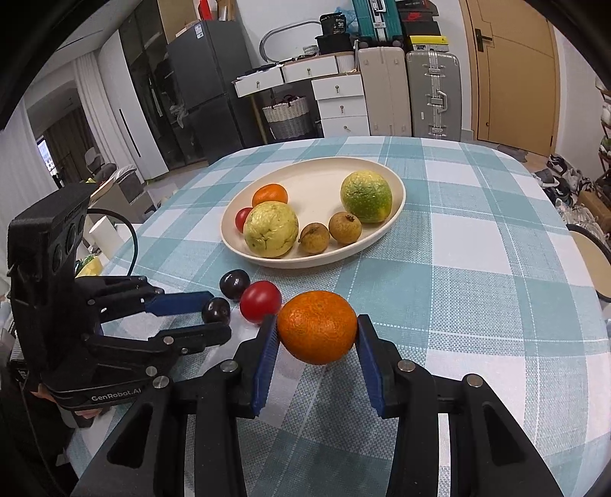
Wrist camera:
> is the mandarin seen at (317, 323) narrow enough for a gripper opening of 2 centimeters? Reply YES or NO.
NO.
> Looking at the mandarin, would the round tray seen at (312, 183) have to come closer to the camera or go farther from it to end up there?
closer
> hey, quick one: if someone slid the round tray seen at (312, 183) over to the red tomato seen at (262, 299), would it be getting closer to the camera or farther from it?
closer
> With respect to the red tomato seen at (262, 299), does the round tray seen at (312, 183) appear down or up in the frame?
up
